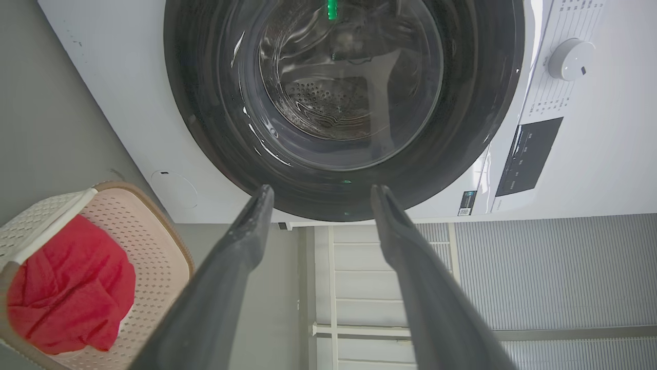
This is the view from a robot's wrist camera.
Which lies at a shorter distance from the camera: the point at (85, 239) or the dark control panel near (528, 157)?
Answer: The point at (85, 239) is nearer the lens.
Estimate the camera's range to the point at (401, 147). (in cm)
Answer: 44.9 cm or so.
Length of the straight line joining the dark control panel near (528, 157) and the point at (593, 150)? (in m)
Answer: About 0.140 m, straight-line.
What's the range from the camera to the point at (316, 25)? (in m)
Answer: Around 0.402 m.
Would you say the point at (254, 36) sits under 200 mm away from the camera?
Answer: no
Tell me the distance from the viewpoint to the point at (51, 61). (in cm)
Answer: Around 40.7 cm.
